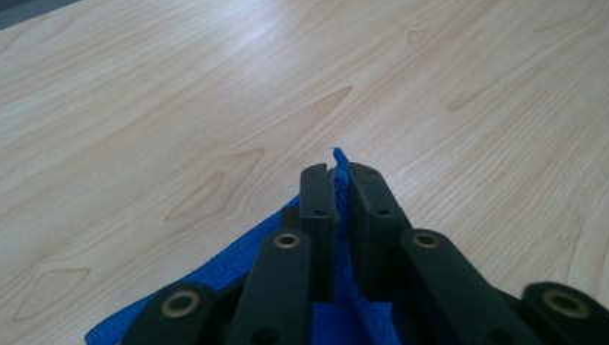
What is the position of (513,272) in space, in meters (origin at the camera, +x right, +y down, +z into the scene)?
(0.100, 0.048, 0.150)

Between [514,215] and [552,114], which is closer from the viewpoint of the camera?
[514,215]

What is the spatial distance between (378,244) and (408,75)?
0.537ft

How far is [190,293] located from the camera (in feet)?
0.199

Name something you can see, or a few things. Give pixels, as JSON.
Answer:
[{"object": "cloth", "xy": [216, 282]}]

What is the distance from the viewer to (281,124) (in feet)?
0.608

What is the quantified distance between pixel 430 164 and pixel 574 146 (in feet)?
0.306

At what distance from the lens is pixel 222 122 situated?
0.184 meters

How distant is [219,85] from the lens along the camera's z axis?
0.649ft

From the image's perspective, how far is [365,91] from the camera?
7.93 inches

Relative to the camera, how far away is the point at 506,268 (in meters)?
0.151

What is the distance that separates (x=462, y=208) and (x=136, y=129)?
0.184 meters

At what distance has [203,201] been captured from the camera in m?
0.160

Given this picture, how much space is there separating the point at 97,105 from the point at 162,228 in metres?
0.092

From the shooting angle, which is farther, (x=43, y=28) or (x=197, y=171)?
(x=43, y=28)

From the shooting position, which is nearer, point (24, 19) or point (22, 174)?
point (22, 174)

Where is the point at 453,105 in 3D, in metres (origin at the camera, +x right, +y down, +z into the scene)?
(0.094, -0.042, 0.199)

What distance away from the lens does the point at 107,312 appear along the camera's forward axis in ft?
0.440
